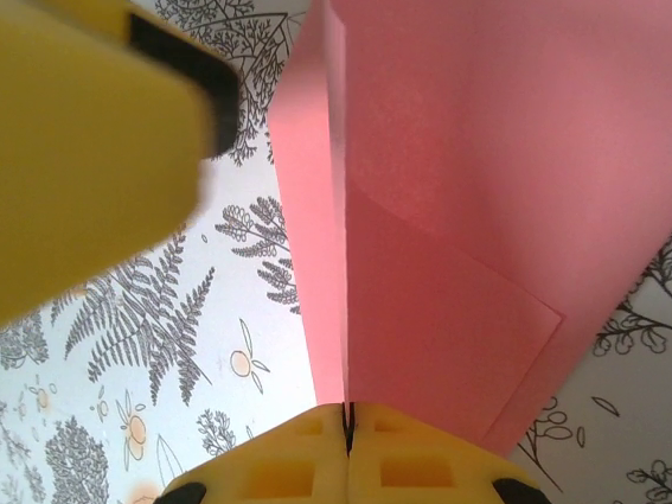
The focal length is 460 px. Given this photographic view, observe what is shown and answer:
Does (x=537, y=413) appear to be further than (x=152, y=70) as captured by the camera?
Yes

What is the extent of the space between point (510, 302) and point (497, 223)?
1.6 centimetres

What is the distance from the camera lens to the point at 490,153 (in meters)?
0.094

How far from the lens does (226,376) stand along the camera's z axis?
0.145m

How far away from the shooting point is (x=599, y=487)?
86mm

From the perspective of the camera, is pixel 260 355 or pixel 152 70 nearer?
pixel 152 70

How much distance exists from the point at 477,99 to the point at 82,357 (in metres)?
0.189

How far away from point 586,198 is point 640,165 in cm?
1.0

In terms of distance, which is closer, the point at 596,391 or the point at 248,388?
the point at 596,391

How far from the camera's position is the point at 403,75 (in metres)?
0.104

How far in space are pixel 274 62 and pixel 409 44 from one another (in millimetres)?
42

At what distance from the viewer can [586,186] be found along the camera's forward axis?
0.084 metres

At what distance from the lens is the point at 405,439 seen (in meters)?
0.074

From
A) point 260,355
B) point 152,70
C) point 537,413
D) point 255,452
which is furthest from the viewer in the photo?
point 260,355

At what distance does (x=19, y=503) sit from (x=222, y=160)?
0.233 meters

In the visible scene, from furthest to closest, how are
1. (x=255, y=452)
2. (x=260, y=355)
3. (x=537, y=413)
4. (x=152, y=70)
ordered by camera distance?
(x=260, y=355) > (x=537, y=413) > (x=255, y=452) > (x=152, y=70)

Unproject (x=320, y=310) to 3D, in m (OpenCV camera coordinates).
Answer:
(-0.004, 0.015, 0.122)

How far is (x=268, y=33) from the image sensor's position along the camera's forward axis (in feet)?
0.422

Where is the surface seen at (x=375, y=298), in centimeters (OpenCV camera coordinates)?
(0.9, 1.1, 11.0)

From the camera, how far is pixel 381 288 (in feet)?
0.358

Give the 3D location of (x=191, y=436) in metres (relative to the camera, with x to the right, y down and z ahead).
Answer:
(-0.049, 0.063, 0.157)

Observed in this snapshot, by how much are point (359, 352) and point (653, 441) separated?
6.1 cm

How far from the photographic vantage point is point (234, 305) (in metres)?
0.142
